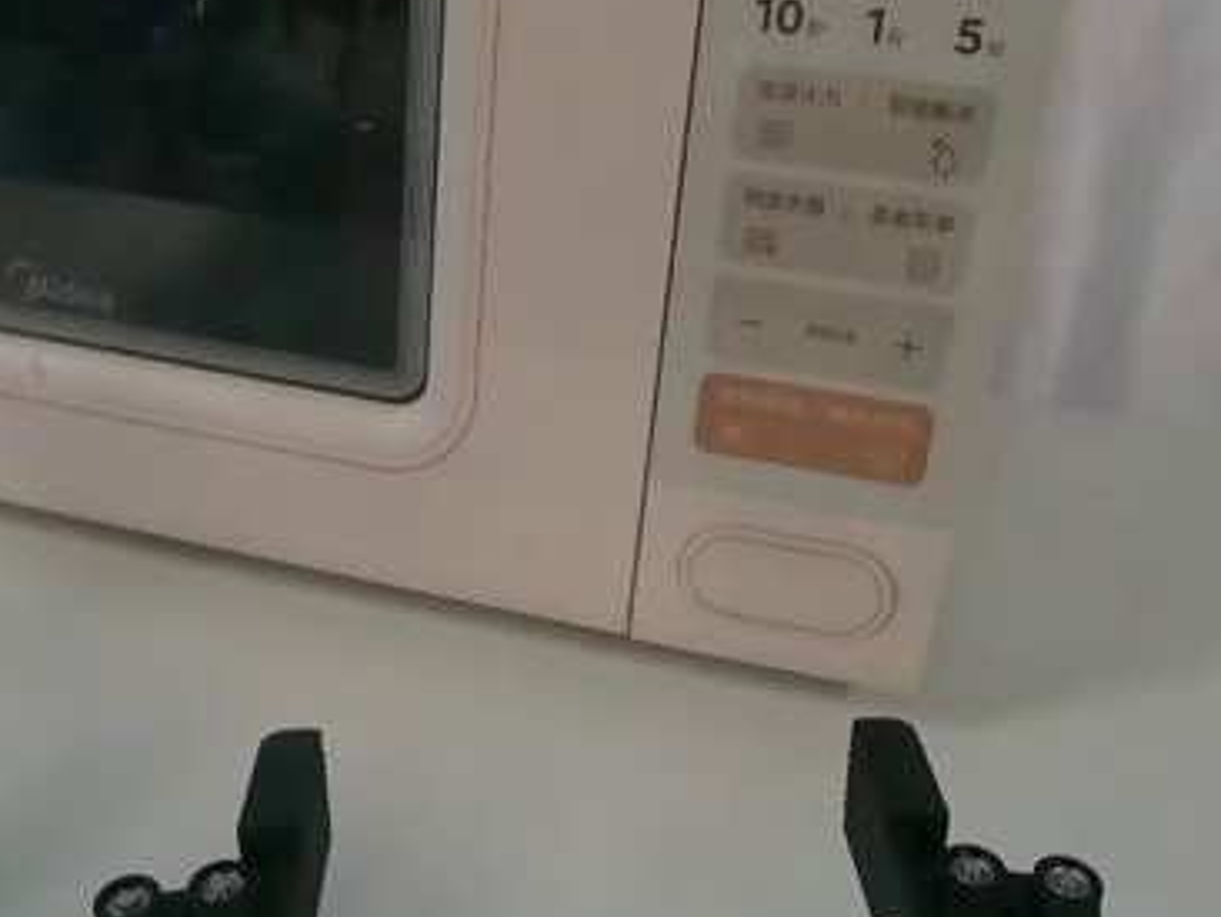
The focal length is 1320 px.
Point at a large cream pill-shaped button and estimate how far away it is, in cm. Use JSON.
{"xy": [788, 585], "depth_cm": 35.0}
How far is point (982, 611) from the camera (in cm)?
41.9
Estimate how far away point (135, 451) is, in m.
0.395
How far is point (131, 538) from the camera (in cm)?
42.0
